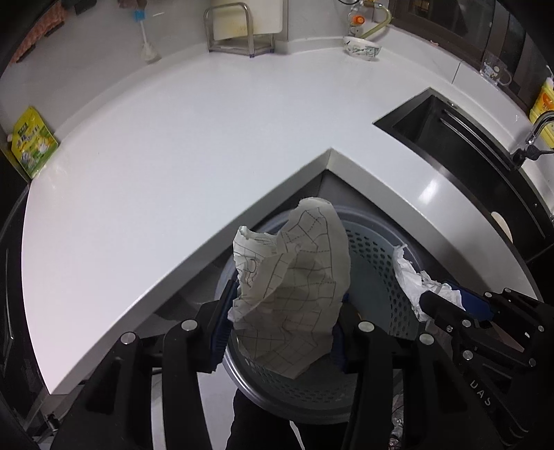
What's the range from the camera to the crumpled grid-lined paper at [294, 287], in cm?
7.6 cm.

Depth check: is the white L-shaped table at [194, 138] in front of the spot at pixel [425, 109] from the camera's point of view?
Yes.

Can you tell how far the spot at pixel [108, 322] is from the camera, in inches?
Looks like 5.2 in.

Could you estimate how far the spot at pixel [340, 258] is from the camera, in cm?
About 7.6 cm from the camera.

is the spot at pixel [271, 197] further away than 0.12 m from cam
Yes.

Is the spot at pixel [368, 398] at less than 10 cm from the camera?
Yes.

